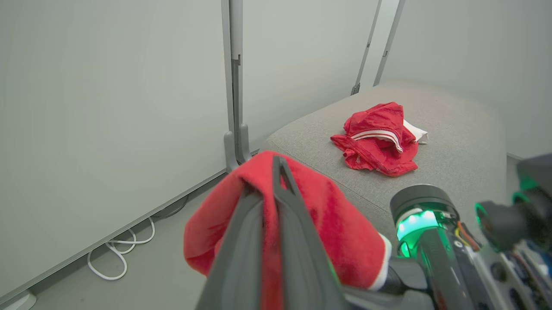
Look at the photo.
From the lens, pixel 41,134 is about 39.0 centimetres away.
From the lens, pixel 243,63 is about 70.2 centimetres away.
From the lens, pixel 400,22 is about 118.3 centimetres away.
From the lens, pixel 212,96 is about 66.2 centimetres away.
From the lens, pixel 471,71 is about 101.9 centimetres away.
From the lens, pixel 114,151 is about 50.9 centimetres away.
